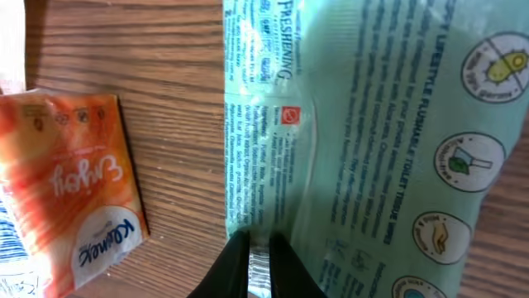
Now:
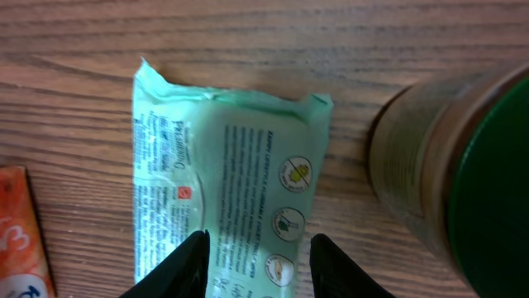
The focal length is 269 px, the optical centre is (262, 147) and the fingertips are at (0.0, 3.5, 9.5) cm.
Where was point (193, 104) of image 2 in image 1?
out of view
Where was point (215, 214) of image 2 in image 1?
[333, 148]
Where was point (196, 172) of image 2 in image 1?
[309, 85]
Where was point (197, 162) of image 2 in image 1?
[312, 68]
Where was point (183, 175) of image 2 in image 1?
[289, 90]
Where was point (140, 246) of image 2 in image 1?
[232, 184]
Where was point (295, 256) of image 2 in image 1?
[476, 216]
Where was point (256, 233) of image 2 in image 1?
[401, 176]
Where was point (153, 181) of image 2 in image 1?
[249, 98]
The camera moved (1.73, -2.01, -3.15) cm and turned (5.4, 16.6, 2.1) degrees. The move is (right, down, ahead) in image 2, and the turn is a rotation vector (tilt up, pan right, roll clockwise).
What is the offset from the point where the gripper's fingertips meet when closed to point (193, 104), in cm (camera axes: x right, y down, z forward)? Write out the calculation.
Match in image 1: out of view, so can't triangulate
Depth ≈ 10.2 cm
Right of the camera = (x − centre x) × depth ÷ focal length = (193 − 262) × 10.2 ÷ 269 = -2.6 cm
Down from the camera = (y − centre y) × depth ÷ focal length = (104 − 147) × 10.2 ÷ 269 = -1.6 cm
From the fingertips = (right, down, depth) − fingertips = (-2.6, -1.6, 10.2) − (0.0, 3.5, 9.5) = (-2.6, -5.1, 0.7) cm
Between the fingers? no
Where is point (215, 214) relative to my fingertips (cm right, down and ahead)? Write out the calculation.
Match in image 1: (333, 148)
Lens distortion: small
With the camera's turn undone = (333, 148) rotated by (-5.4, -16.6, -2.1) degrees = (254, 172)
Disparity in y = 172 − 214 = -42 px
Pixels from centre = 172 − 147 = 25 px
Depth = (focal length × move down − pixels from centre × move ahead) ÷ disparity = (269 × (-2.01) − 25 × (-3.15)) ÷ (-42) = (-540.69 − (-78.75)) ÷ (-42) = -461.94 ÷ (-42) = 11.0 cm
Right of the camera = (x − centre x) × depth ÷ focal length = (215 − 262) × 11.0 ÷ 269 = -1.9 cm
Down from the camera = (y − centre y) × depth ÷ focal length = (214 − 147) × 11.0 ÷ 269 = 2.7 cm
From the fingertips = (right, down, depth) − fingertips = (-1.9, 2.7, 11.0) − (0.0, 3.5, 9.5) = (-1.9, -0.8, 1.5) cm
Between the fingers? no
